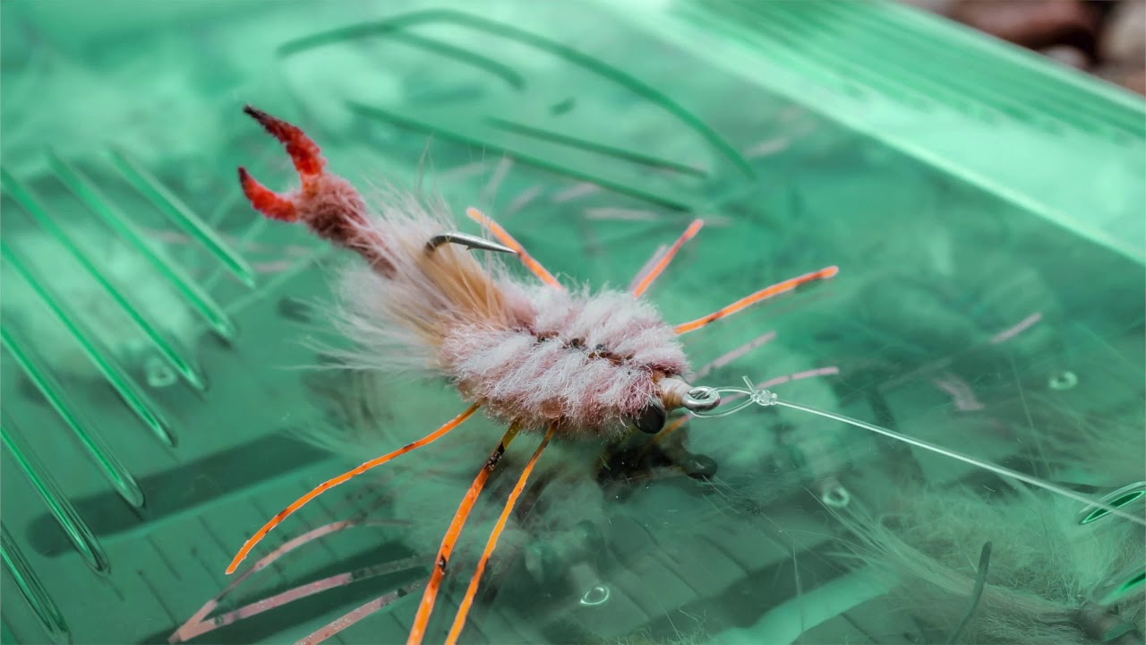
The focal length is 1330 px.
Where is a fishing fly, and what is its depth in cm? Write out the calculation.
Pixel: (488, 331)
Endpoints: (241, 180), (662, 424)
Size in pixels = √((662 − 241)² + (424 − 180)²) = 487 px
Actual size ≈ 4.3 cm
Distance = focal length × actual size ÷ size in pixels = 1330 × 4.3 ÷ 487 = 11.7 cm
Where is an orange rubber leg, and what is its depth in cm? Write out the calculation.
Pixel: (344, 478)
Endpoints: (227, 568), (477, 405)
Size in pixels = √((477 − 227)² + (568 − 405)²) = 298 px
Actual size ≈ 2.6 cm
Distance = focal length × actual size ÷ size in pixels = 1330 × 2.6 ÷ 298 = 11.6 cm
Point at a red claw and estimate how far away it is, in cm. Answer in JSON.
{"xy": [293, 142], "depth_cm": 12.2}
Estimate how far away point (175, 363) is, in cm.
12.8
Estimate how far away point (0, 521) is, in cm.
11.6
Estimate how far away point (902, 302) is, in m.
0.131
